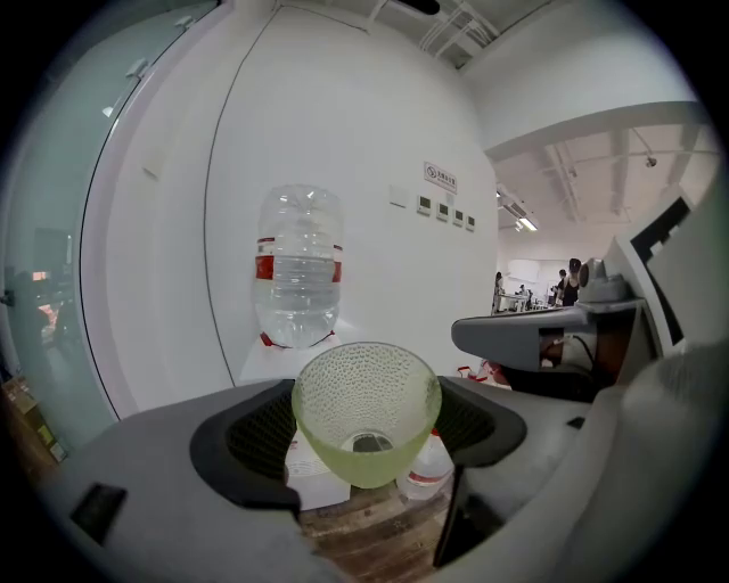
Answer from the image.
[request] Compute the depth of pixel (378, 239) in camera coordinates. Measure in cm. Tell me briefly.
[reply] Measured from the camera, pixel (378, 239) is 75.5 centimetres away.
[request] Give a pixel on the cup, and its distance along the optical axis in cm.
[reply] (368, 411), 11.0 centimetres
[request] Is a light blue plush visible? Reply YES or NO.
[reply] NO
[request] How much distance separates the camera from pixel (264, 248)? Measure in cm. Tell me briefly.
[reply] From the viewpoint of this photo, pixel (264, 248) is 39.1 centimetres away.
